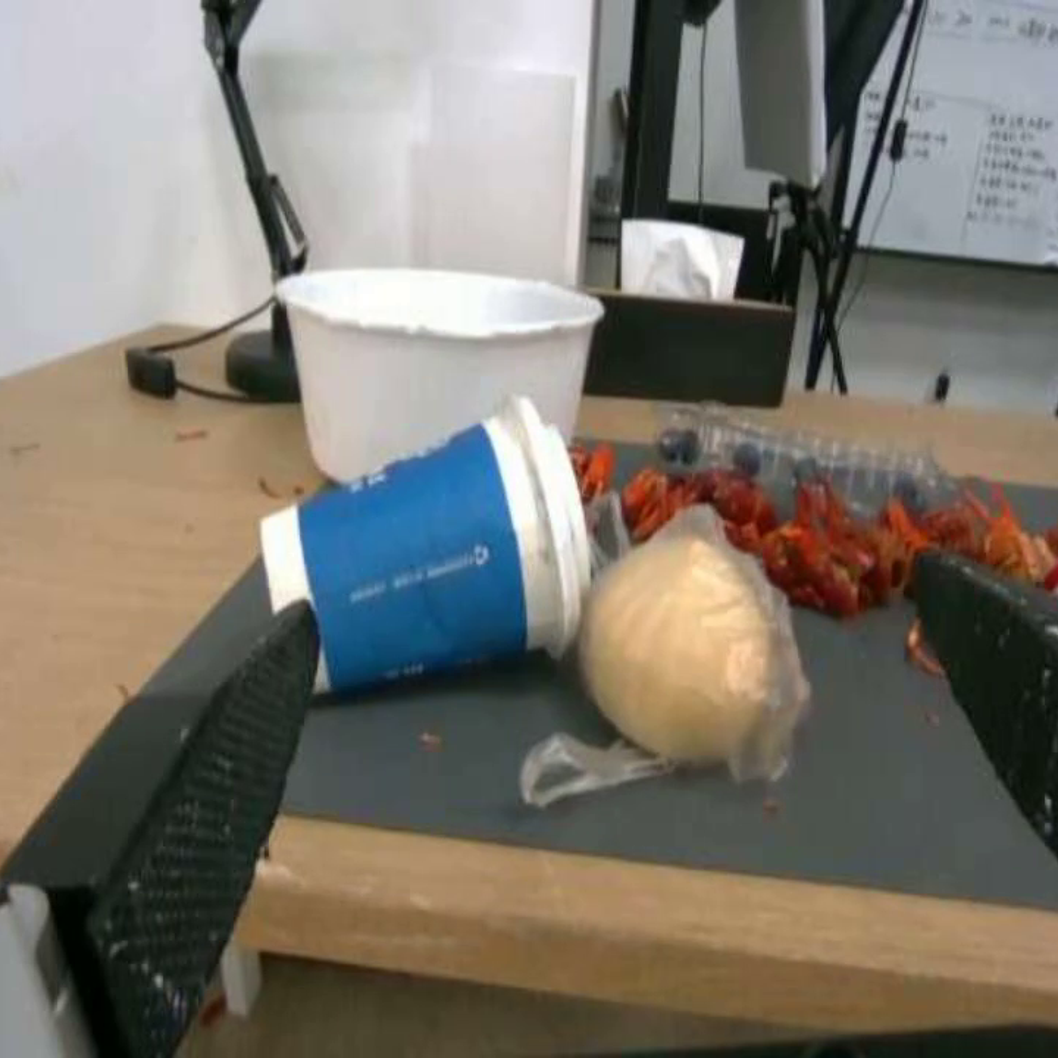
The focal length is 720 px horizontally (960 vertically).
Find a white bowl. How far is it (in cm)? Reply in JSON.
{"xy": [412, 354], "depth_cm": 41.4}
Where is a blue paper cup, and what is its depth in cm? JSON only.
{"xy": [445, 560], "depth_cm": 28.1}
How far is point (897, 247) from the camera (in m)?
2.430
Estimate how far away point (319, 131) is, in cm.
78.3
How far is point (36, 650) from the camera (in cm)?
31.4
